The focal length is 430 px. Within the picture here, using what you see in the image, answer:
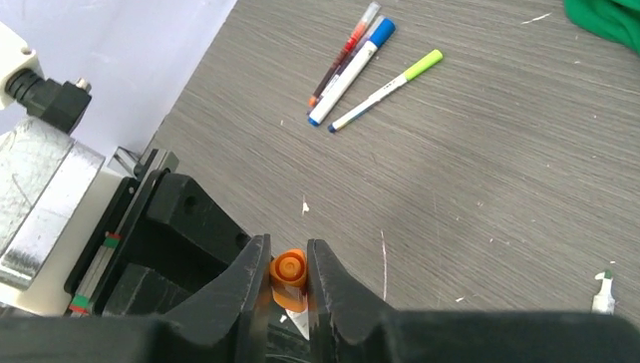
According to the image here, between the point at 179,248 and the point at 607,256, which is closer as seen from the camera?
the point at 179,248

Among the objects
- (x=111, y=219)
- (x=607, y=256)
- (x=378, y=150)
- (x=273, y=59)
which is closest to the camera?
(x=111, y=219)

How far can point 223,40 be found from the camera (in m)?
0.653

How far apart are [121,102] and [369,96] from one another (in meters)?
0.416

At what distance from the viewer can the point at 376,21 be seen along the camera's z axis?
0.503 metres

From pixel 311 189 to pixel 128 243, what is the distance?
13.35 inches

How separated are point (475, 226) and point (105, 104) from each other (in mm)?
566

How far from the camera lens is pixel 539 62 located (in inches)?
15.87

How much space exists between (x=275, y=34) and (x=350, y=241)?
1.049 feet

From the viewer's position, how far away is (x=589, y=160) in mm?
358

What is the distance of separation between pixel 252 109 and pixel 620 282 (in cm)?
43.6

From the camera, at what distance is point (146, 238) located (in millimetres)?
160

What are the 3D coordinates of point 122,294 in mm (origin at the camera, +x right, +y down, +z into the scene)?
(-69, 39, 144)

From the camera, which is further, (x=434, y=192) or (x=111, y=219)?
(x=434, y=192)

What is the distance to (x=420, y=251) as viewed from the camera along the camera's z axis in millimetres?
404

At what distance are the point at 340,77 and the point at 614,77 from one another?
256mm

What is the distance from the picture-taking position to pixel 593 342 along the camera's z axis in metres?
0.033

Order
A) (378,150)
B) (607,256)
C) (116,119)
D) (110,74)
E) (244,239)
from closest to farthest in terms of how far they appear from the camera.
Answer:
1. (244,239)
2. (607,256)
3. (378,150)
4. (110,74)
5. (116,119)

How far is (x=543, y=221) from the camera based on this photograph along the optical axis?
0.361m

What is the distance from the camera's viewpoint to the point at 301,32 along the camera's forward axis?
0.573 m

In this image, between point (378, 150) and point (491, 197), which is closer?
point (491, 197)

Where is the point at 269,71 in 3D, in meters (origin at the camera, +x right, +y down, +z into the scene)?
(-0.068, -0.148, 0.581)

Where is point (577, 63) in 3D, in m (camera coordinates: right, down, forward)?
(0.222, -0.102, 0.386)
